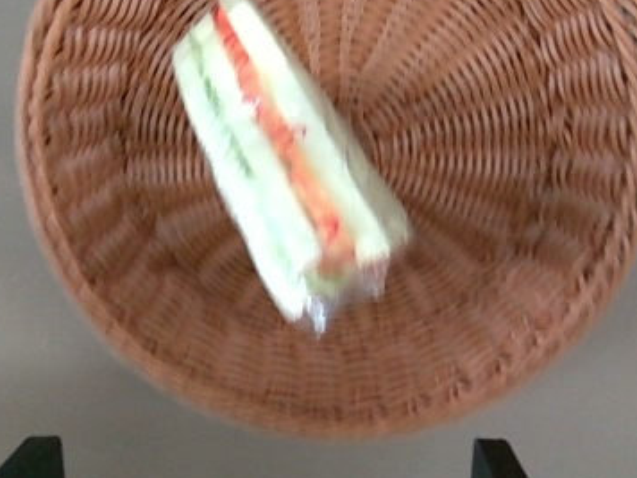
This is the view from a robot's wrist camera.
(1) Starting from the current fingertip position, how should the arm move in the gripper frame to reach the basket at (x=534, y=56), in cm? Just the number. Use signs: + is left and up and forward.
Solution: -11.6, +10.5, +19.6
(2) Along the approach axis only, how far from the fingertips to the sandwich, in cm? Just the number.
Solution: 11.7
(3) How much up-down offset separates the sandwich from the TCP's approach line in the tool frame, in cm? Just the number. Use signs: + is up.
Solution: +5.4
